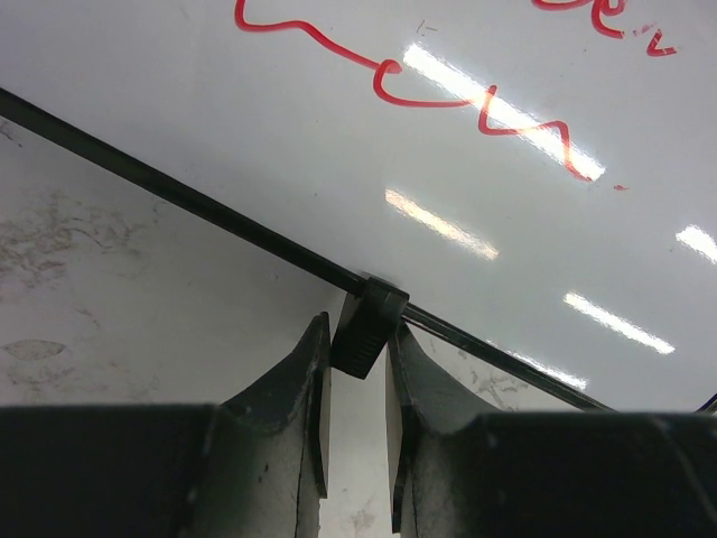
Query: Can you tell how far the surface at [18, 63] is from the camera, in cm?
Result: 12.7
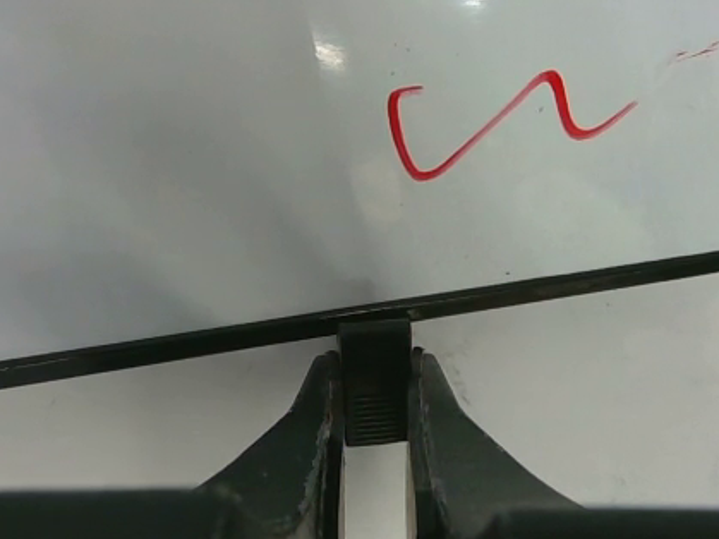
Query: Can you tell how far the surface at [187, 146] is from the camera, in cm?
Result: 14.9
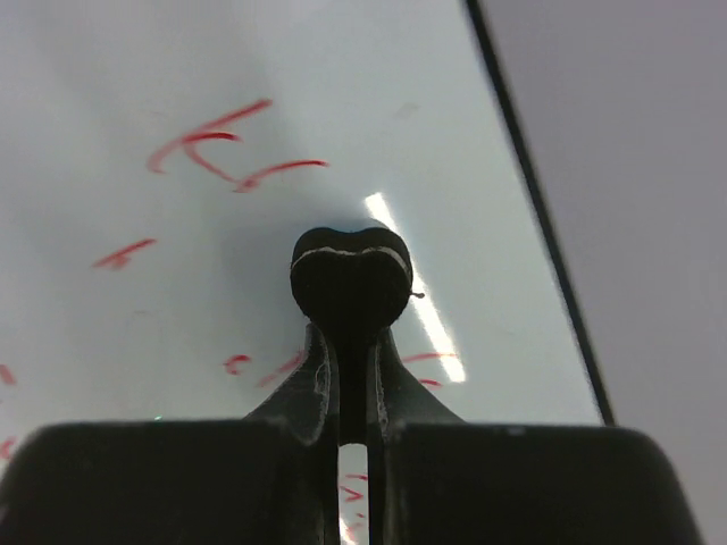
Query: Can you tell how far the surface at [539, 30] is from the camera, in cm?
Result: 15.2
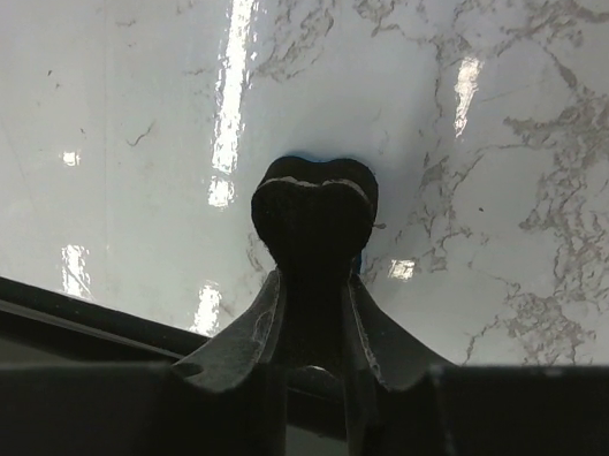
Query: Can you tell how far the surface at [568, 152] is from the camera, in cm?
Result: 13.1
